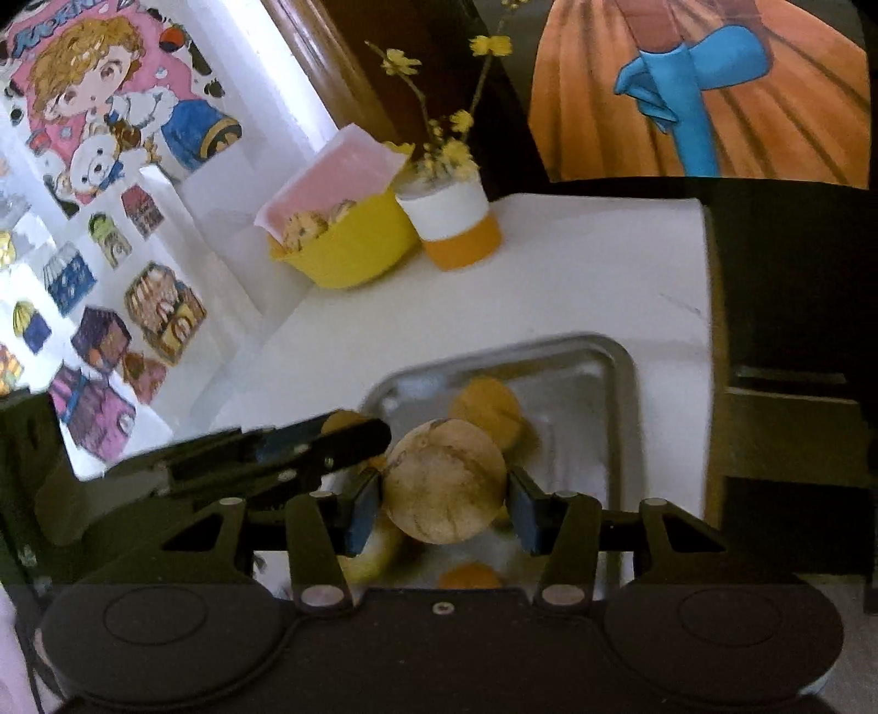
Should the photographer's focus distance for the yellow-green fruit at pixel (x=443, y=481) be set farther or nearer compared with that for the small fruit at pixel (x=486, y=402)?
nearer
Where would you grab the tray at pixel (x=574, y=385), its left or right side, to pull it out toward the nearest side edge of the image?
right
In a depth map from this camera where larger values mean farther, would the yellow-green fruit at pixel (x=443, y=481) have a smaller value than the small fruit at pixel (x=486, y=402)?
yes
